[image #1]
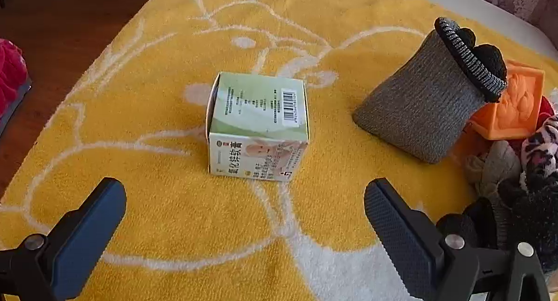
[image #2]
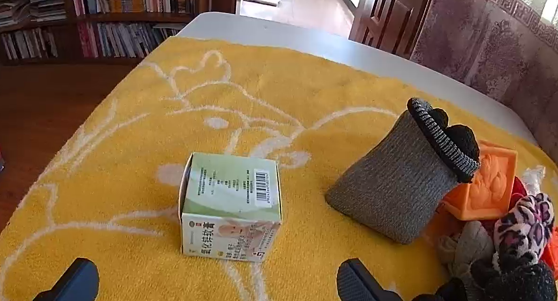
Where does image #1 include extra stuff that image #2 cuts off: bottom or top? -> bottom
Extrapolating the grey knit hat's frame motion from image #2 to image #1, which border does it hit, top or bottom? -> top
